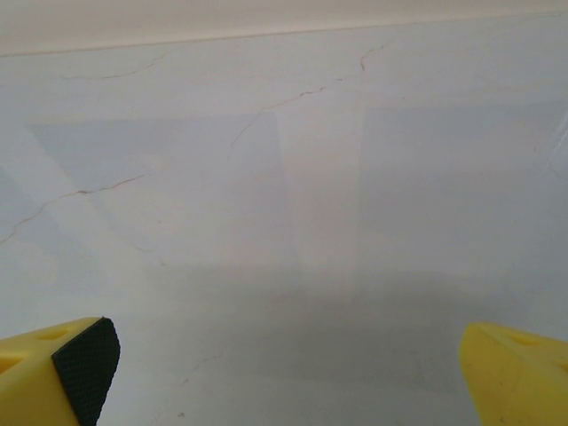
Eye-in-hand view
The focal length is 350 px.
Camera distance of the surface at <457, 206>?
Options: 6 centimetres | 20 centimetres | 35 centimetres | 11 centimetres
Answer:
20 centimetres
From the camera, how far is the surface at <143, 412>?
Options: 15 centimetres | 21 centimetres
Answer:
15 centimetres
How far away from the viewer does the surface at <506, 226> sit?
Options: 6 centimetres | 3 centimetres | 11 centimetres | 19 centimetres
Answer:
19 centimetres
